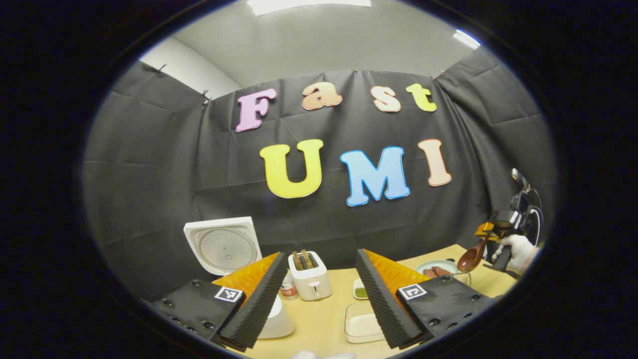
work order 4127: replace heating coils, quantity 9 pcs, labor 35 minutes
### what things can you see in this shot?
there's a toaster with bread in it, a white appliance with its lid open, some dishes, a brown ladle or spoon, two grippers, a gloved hand and colorful letters on a black curtain.

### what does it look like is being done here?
someone seems to be using hand-held grippers to make or serve some food at a table.

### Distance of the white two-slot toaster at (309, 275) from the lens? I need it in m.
approximately 0.498 metres

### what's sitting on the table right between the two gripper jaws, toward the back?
a white toaster

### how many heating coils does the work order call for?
9 pcs

